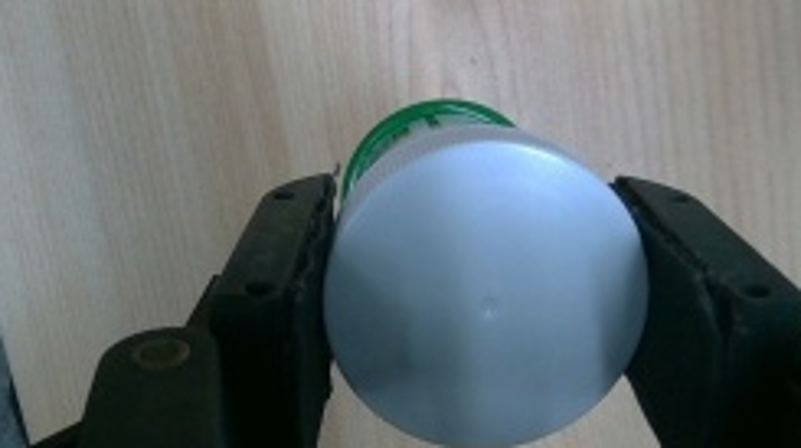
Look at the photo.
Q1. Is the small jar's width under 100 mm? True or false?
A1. true

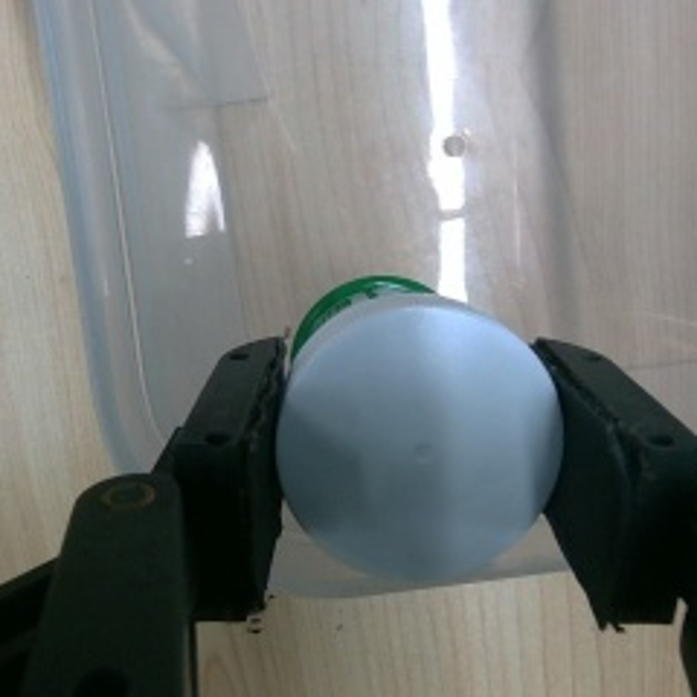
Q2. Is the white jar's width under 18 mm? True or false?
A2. false

